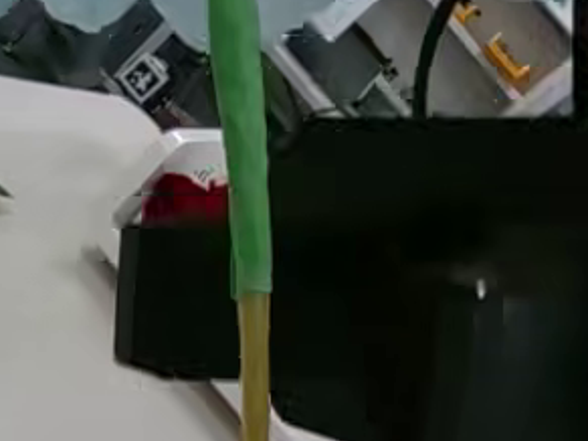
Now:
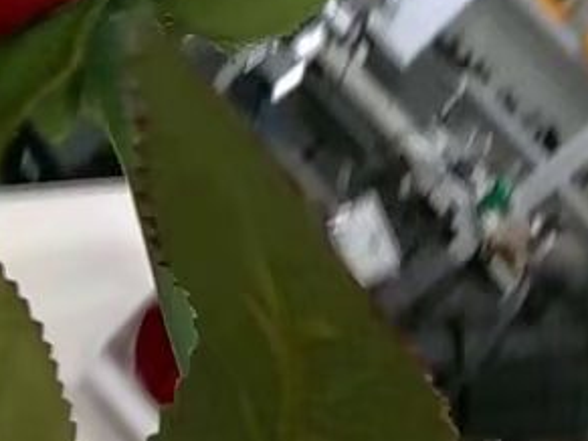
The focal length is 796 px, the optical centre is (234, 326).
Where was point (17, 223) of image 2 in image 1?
[8, 104]
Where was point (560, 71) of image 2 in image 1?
[462, 74]
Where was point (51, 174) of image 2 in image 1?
out of view
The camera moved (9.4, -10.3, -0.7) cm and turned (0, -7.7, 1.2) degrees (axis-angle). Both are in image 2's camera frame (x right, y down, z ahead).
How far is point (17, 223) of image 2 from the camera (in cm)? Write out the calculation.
Same point in image 1: (8, 104)
Lens distortion: small
Without the rotation = (8, 104) rotated by (0, 7.7, -1.2) degrees = (116, 114)
Shift in y = 114 - 223 = -109 px
Pixels from centre = 114 - 326 = -212 px
Depth = (focal length × move down - pixels from centre × move ahead) / shift = (796 × (-10.3) - (-212) × (-0.7)) / (-109) = (-8198.8 - 148.4) / (-109) = -8347.2 / (-109) = 76.6 cm
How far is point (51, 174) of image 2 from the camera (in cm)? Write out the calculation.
Same point in image 1: out of view, so can't triangulate
Depth ≈ 216.4 cm
